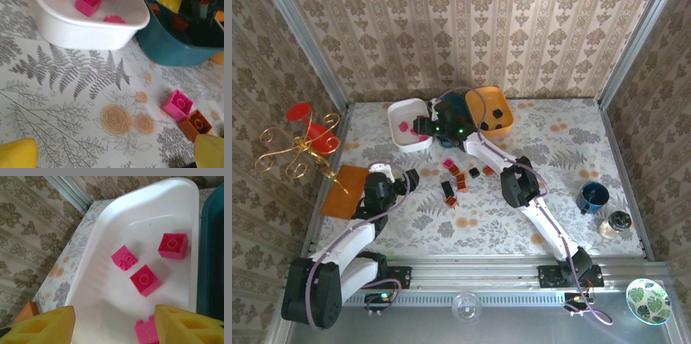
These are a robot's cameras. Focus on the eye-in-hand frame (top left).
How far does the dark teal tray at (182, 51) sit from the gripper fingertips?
8.7 in.
